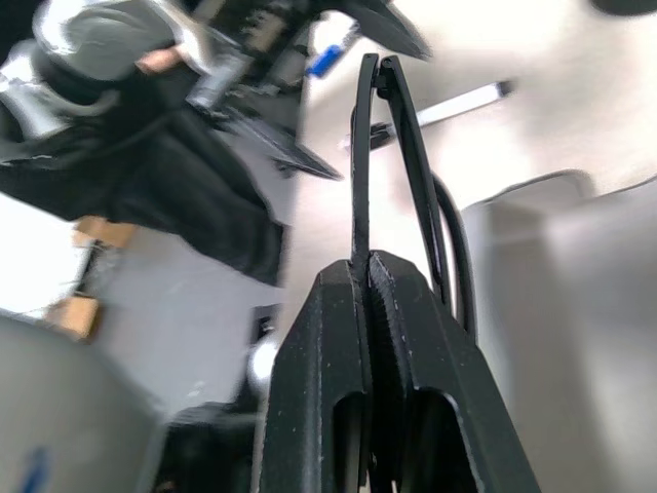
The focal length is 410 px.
From this vantage point, how far off is the spot at pixel column 309, row 327? No need to be exact. -> Roughly 0.07 m
how far between the spot at pixel column 33, row 127 and the spot at pixel column 177, row 24
No need to be exact. -> Roughly 0.15 m
Estimate, in the real 3D scene, the distance from the spot at pixel column 636, row 204 to the spot at pixel column 282, row 19. No need to be exact. -> Roughly 0.19 m
Could you estimate how far the spot at pixel column 33, row 127 is from the camera? No need to be exact. -> Roughly 0.28 m
What's the depth to the spot at pixel column 177, row 24? No need to be exact. -> Roughly 0.22 m
I'm checking: the spot at pixel column 586, row 402 further than 0.22 m from the camera? -> No
For this image, is the spot at pixel column 282, row 19 less than 0.36 m away from the camera? -> Yes
